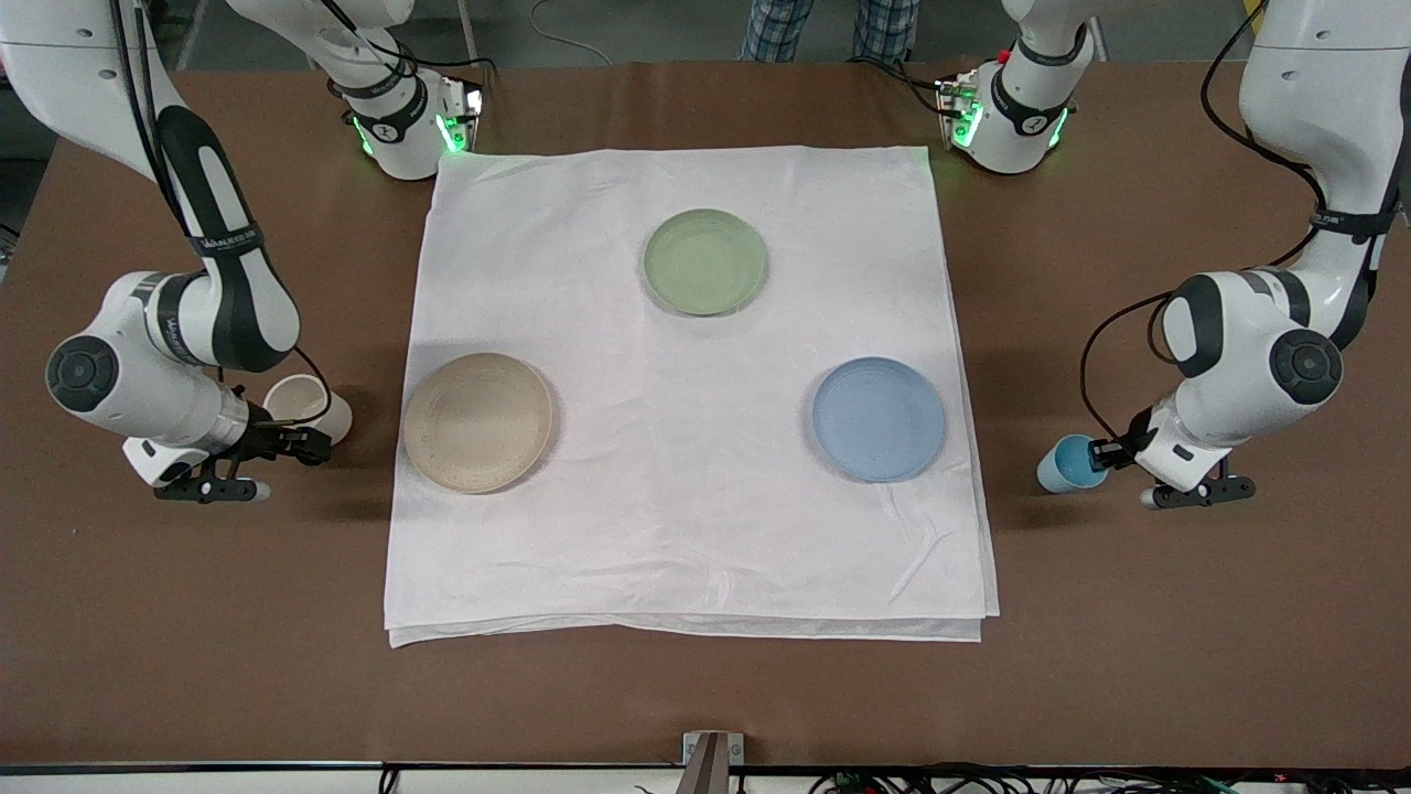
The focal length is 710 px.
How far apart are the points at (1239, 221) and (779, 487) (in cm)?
94.5
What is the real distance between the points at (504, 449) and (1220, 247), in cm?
125.4
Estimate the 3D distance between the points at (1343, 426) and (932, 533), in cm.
67.1
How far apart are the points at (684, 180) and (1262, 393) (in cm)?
89.5
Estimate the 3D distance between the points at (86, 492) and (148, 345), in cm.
58.3
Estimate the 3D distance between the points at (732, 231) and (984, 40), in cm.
177.5
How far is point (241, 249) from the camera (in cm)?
71.0
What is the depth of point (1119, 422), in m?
1.105
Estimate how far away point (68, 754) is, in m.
0.971
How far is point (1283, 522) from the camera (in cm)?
105.4
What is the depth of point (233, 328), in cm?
70.9
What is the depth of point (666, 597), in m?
1.013
